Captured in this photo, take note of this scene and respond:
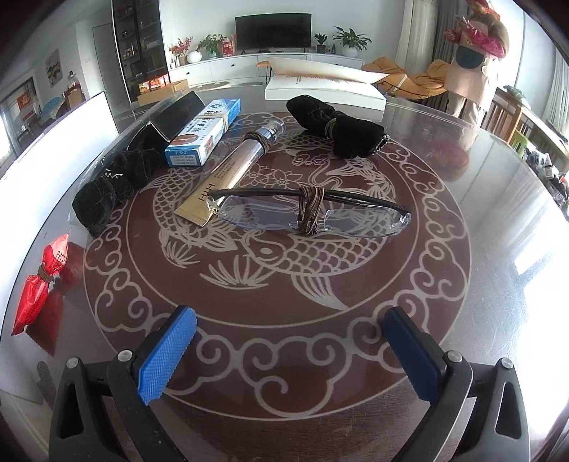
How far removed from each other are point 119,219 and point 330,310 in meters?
0.192

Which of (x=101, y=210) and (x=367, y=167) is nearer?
(x=101, y=210)

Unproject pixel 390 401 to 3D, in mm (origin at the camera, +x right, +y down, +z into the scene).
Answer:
(54, 86, 79)

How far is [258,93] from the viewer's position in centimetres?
36.5

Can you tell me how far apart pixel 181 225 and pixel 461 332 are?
20.9 cm

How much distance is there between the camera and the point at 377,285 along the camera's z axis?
12.3 cm

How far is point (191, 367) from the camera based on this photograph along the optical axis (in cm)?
9.3

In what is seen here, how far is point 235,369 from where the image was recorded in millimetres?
94

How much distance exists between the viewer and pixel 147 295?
119mm

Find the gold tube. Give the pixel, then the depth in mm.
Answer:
(227,178), 169 mm

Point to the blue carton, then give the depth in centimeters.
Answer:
(205,133), 20.4 centimeters

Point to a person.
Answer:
(472, 58)

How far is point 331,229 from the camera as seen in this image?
14.9cm

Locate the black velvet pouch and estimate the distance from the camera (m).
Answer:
(336, 125), 0.198 m

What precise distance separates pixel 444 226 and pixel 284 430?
0.606 feet

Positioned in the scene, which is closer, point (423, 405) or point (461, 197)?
point (423, 405)

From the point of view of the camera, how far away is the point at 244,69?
6.942ft

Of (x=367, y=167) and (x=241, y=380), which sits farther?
(x=367, y=167)

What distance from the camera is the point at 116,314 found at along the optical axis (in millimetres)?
108

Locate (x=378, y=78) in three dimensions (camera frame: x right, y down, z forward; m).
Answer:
(0.172, -0.289, 0.316)

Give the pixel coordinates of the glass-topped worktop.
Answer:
(482, 221)

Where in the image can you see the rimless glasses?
[310,211]

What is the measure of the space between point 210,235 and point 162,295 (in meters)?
0.053
